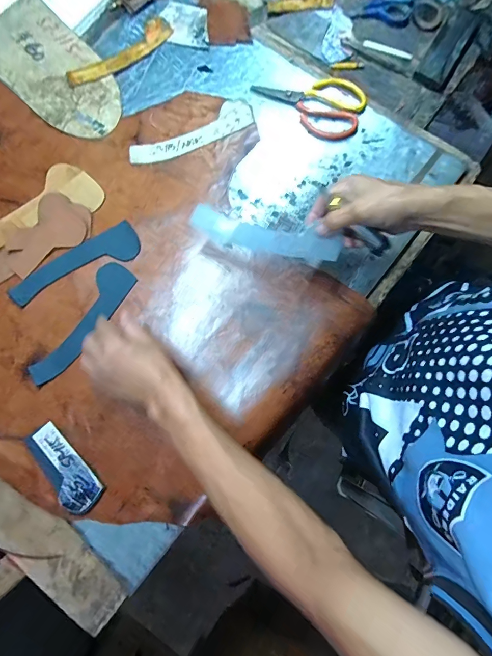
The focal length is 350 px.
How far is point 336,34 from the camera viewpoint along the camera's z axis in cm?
61.4

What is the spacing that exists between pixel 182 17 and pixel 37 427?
2.319 feet

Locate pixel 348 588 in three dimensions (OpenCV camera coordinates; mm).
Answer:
(77, 196, 266)

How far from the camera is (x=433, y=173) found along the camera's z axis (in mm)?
533

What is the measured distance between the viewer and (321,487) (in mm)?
1316

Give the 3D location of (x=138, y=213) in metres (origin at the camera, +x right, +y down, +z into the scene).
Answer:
(-0.166, -0.177, 0.545)

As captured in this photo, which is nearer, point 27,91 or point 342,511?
point 27,91

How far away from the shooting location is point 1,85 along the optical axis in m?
0.581

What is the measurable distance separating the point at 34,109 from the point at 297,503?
70.5 centimetres

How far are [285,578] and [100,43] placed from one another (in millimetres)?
831

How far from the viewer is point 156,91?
0.595m

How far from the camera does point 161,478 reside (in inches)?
18.87

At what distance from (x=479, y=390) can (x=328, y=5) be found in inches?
27.62

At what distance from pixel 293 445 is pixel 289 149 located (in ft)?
3.550

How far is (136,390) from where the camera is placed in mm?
401

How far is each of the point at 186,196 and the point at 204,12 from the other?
333 millimetres

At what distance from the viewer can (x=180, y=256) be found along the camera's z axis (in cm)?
53.8

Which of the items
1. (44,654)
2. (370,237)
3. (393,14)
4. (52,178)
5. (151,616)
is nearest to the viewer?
(370,237)

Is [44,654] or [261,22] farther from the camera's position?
[44,654]

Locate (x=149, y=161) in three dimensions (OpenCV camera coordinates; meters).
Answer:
(-0.155, -0.268, 0.567)

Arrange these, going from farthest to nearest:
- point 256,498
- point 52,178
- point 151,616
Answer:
point 151,616, point 52,178, point 256,498

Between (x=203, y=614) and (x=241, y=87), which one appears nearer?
(x=241, y=87)

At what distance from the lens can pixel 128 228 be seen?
54.1 cm
